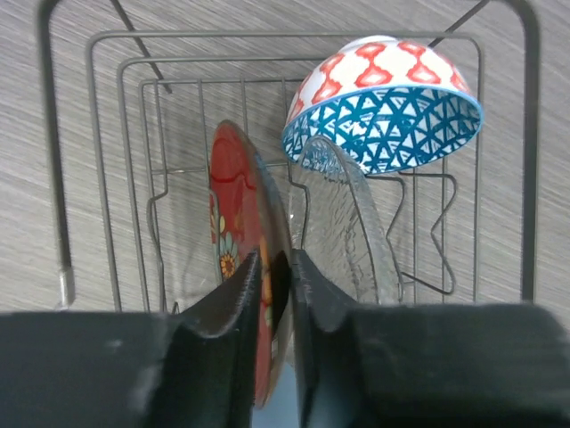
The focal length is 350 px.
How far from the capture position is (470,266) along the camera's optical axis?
12.86 inches

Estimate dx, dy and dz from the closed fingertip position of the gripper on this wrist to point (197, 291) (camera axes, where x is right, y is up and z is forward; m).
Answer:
(-0.069, -0.043, 0.134)

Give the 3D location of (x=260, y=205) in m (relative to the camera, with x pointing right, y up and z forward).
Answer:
(-0.011, 0.004, 0.146)

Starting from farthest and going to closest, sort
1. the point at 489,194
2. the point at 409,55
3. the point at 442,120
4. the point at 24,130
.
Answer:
1. the point at 489,194
2. the point at 24,130
3. the point at 442,120
4. the point at 409,55

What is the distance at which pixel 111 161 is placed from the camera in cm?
26.1

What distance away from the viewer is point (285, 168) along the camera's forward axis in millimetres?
282

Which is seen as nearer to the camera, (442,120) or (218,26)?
(442,120)

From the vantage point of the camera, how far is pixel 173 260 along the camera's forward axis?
277 mm

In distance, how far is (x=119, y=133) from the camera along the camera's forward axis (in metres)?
0.259

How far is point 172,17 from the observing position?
0.256 m

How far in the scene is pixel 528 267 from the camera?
33.8 centimetres

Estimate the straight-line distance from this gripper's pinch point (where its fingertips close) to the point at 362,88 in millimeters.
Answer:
88

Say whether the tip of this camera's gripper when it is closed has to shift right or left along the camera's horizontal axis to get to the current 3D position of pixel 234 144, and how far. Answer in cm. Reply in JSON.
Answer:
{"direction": "left", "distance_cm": 2.1}

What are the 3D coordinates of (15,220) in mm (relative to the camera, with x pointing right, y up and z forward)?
(-199, -3, 254)

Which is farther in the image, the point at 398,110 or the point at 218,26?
the point at 218,26

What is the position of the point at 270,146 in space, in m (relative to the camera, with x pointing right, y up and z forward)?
(-0.012, 0.055, 0.279)

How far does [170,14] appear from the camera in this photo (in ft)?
0.837

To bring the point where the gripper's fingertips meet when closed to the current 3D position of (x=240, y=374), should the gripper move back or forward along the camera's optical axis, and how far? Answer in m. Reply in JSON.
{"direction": "back", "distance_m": 0.087}

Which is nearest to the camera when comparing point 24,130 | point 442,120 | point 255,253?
point 255,253

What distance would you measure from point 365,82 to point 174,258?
0.195 meters

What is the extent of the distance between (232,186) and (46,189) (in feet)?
0.548

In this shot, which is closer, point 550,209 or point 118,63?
point 118,63

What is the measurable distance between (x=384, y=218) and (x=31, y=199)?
278mm

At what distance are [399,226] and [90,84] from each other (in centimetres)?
26.9

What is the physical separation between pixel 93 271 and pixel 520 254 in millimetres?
381

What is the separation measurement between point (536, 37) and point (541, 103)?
5.8 centimetres

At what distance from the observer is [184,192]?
0.893ft
